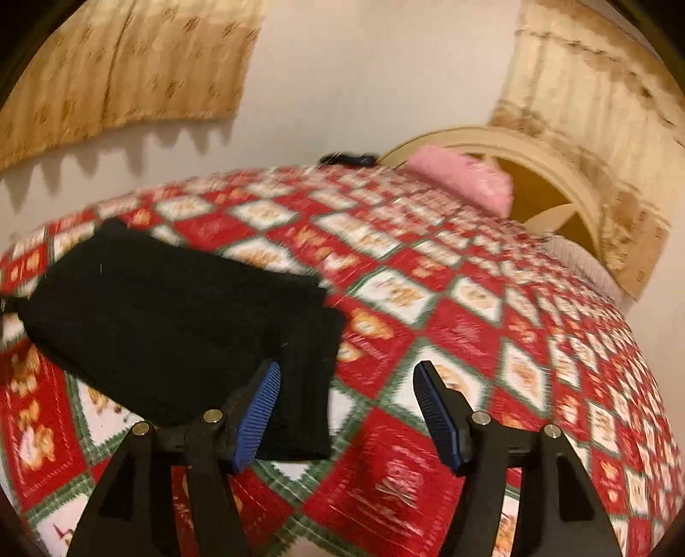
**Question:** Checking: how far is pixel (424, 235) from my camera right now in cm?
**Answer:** Around 43.5 centimetres

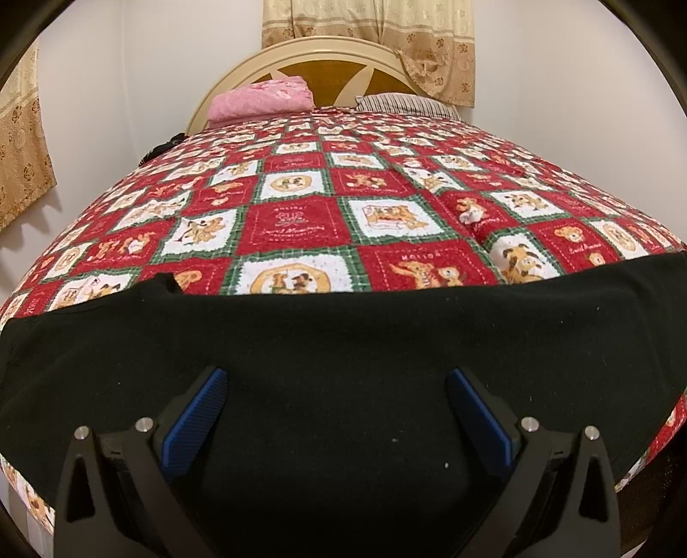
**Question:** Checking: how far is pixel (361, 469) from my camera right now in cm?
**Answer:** Around 7.8 centimetres

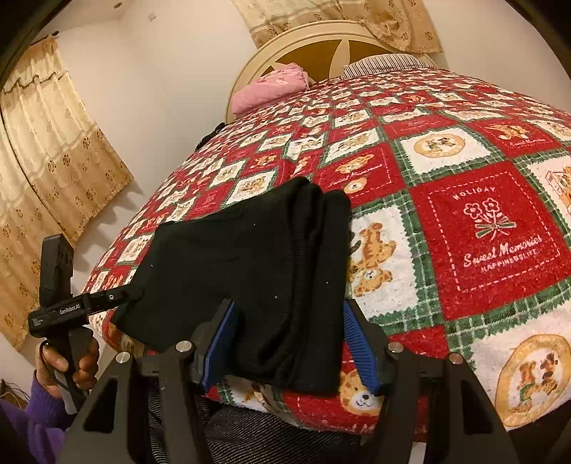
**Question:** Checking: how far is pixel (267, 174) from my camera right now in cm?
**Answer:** Around 35.0 centimetres

